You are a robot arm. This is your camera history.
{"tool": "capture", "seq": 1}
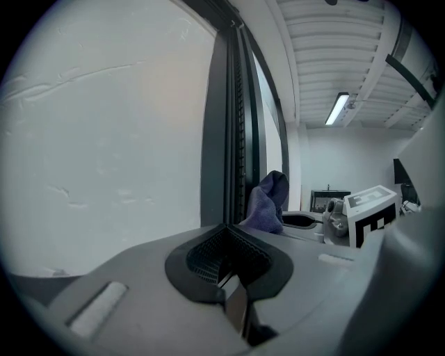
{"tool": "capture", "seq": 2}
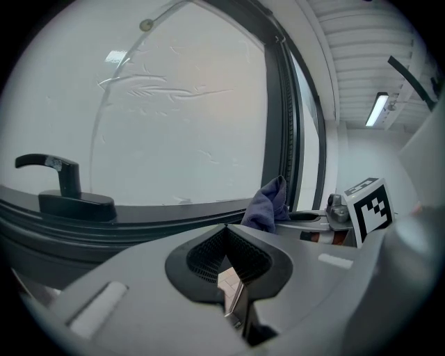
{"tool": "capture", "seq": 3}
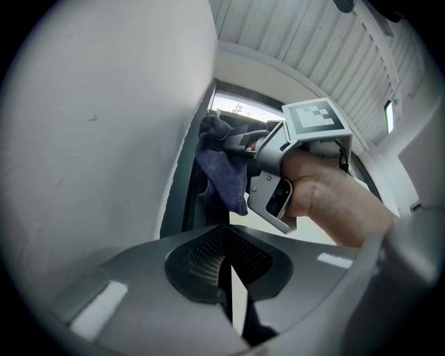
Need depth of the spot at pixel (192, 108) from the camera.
Measured from the camera, the spot at pixel (192, 108) is 25.1 cm away.
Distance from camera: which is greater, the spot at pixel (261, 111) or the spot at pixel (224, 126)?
In terms of distance to the camera, between the spot at pixel (261, 111) and the spot at pixel (224, 126) the larger belongs to the spot at pixel (261, 111).
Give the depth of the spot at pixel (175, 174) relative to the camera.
The distance between the lens and the spot at pixel (175, 174) is 15.8 cm.
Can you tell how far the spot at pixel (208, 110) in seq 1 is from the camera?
In camera coordinates, the spot at pixel (208, 110) in seq 1 has a depth of 19.1 cm.
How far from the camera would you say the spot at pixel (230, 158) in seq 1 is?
Relative to the camera, the spot at pixel (230, 158) in seq 1 sits at a depth of 16.0 cm.
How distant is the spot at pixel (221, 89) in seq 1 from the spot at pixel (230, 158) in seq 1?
The direct distance between the spot at pixel (230, 158) in seq 1 and the spot at pixel (221, 89) in seq 1 works out to 14.8 cm.
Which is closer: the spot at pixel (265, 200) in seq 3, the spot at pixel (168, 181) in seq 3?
From the camera's viewpoint, the closer of the spot at pixel (265, 200) in seq 3 and the spot at pixel (168, 181) in seq 3 is the spot at pixel (265, 200) in seq 3.
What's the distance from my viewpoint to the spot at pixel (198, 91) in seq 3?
The estimated depth of the spot at pixel (198, 91) in seq 3 from the camera is 28.2 cm.
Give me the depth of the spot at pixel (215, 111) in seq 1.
Along the camera's viewing axis, the spot at pixel (215, 111) in seq 1 is 18.0 cm out.
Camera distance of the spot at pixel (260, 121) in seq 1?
The distance from the camera to the spot at pixel (260, 121) in seq 1 comes out to 19.6 cm.
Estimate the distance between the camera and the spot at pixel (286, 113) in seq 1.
The estimated depth of the spot at pixel (286, 113) in seq 1 from the camera is 204.3 cm.
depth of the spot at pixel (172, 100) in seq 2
The camera is separated from the spot at pixel (172, 100) in seq 2 by 14.5 cm.
